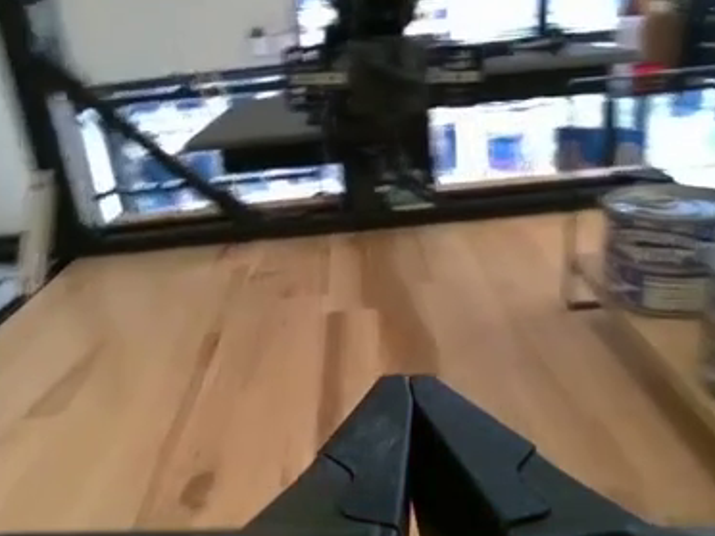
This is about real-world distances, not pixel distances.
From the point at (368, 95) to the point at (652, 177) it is 419 mm.
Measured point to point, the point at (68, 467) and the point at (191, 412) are 82 mm apart.
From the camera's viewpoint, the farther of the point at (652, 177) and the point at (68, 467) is the point at (652, 177).
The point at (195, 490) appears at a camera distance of 346 mm.
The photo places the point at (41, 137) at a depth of 706 mm.
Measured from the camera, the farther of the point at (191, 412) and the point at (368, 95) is the point at (368, 95).
